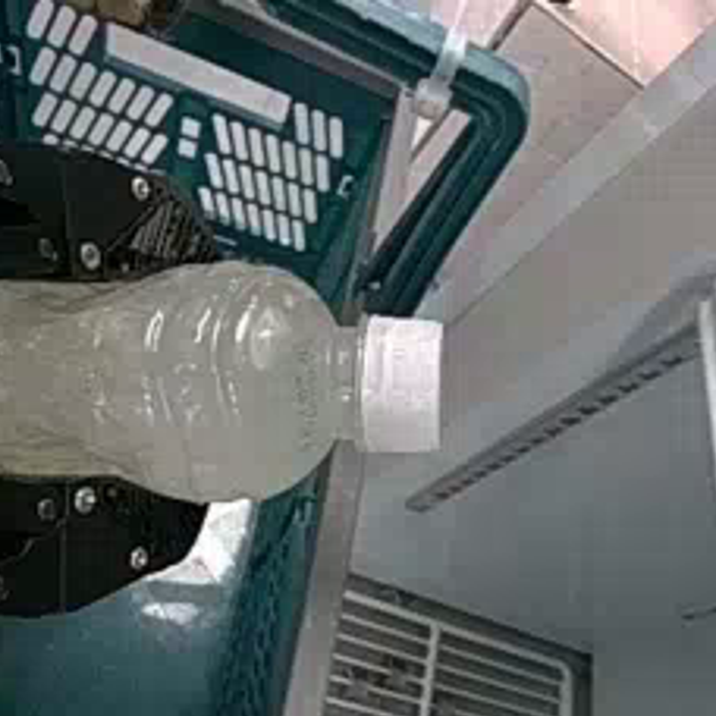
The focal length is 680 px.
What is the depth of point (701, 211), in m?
0.252
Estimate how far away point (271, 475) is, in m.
0.149
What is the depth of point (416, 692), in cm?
61.5
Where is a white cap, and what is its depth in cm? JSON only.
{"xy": [403, 340], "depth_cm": 15.2}
